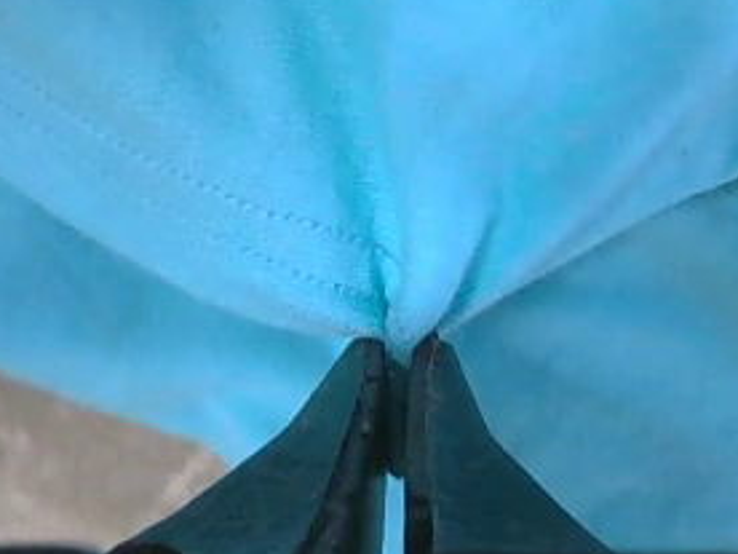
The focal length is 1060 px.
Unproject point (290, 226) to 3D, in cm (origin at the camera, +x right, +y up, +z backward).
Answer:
(-1.1, 0.7, -14.9)

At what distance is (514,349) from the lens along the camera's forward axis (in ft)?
0.535

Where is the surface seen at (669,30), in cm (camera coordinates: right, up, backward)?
(4.0, 3.2, -13.5)

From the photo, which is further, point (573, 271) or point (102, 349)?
point (102, 349)

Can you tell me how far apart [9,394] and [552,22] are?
118mm

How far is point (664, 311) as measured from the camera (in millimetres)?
156

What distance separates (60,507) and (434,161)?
0.105m

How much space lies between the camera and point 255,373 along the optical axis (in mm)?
171

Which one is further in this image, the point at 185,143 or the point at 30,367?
the point at 30,367

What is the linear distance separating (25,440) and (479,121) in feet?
0.353

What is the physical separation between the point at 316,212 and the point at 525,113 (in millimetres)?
32

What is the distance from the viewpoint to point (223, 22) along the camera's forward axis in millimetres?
142

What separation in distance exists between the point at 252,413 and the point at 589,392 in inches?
2.13

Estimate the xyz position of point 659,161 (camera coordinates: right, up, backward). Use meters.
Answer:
(0.040, 0.016, -0.143)

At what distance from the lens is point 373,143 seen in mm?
141

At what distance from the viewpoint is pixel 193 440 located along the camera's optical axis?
18.6 cm

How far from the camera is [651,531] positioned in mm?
166

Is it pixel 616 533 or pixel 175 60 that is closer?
pixel 175 60

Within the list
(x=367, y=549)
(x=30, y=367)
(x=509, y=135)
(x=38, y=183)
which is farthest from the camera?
(x=30, y=367)

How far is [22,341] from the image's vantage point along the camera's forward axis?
18.1cm

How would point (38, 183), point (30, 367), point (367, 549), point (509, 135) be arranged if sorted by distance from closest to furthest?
point (367, 549), point (509, 135), point (38, 183), point (30, 367)

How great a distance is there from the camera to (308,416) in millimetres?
114
